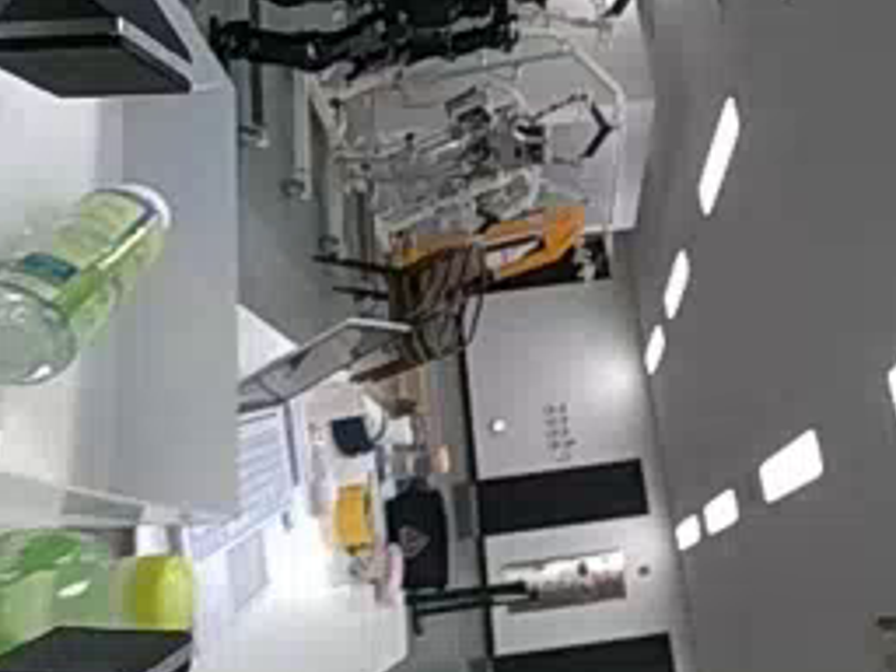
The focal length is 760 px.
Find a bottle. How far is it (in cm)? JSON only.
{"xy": [29, 313], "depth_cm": 37.9}
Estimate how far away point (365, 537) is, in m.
1.382
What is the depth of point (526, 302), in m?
6.861
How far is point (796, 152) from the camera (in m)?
4.039
